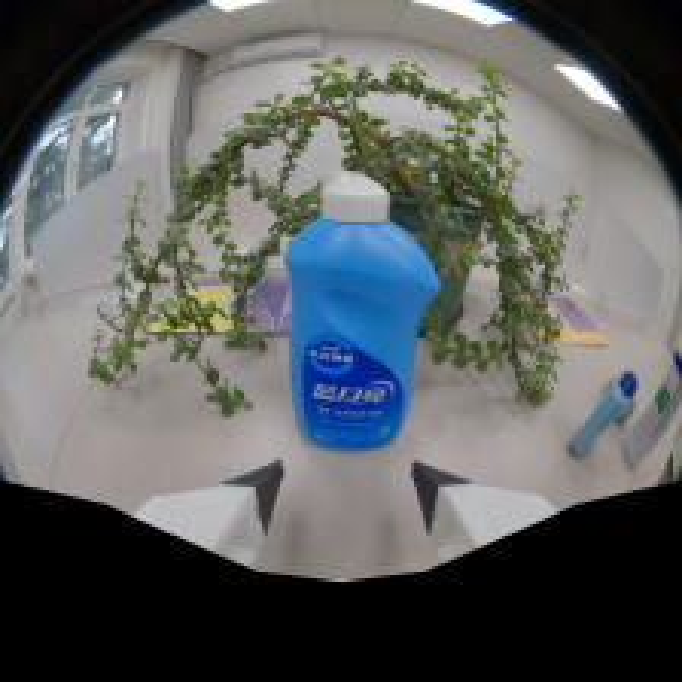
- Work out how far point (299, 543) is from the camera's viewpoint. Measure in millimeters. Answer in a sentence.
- Measured from the camera, point (299, 543) is 142 mm away.
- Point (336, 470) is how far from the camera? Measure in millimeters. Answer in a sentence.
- The camera sees point (336, 470) at a depth of 192 mm.
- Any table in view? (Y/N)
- Y.
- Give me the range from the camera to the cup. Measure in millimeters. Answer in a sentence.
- I'd need a view that shows the cup, and this one doesn't.
